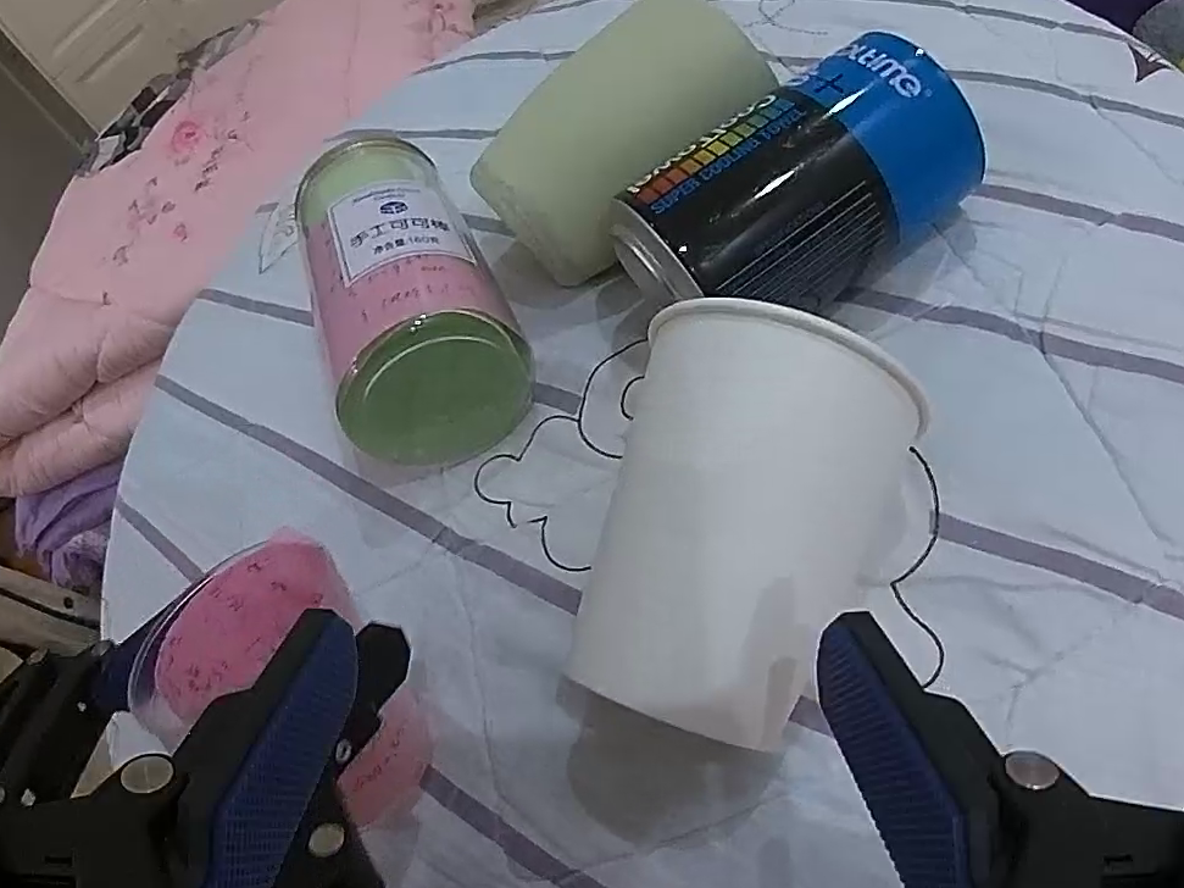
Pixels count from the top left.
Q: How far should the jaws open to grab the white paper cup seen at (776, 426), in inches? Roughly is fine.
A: 2
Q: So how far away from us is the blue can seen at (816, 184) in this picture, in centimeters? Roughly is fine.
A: 19
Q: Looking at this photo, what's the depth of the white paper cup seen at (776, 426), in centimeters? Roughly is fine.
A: 15
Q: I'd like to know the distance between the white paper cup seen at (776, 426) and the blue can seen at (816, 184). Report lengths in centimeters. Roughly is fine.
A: 8
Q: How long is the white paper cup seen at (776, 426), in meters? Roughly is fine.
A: 0.09
